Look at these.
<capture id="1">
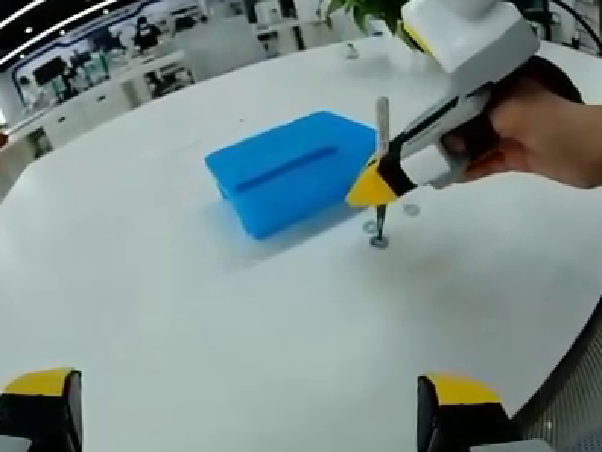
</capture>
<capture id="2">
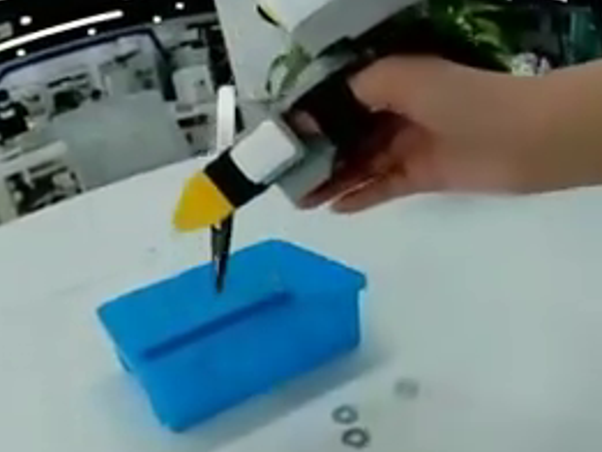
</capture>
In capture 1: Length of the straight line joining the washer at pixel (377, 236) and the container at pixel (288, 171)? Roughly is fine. 6 inches
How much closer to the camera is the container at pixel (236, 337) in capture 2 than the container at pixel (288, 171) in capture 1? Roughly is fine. 4 inches
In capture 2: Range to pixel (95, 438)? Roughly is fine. 11 inches
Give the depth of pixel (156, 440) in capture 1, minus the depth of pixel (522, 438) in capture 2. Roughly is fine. -3 inches
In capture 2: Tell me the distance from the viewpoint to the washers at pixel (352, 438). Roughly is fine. 10 inches
